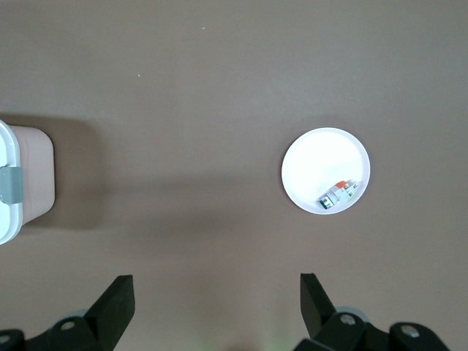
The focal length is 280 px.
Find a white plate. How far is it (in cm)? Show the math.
Location: (314, 157)
Edges: (294, 202), (357, 139)
Size in the image = sqrt((357 - 294)^2 + (202 - 139)^2) = 89 px
Physical size: about 18.6 cm
Depth = focal length * physical size / size in the image = 280 * 18.6 / 89 = 58.5 cm
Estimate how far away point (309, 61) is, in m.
0.576
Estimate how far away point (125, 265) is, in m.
0.669
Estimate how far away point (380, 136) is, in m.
0.592
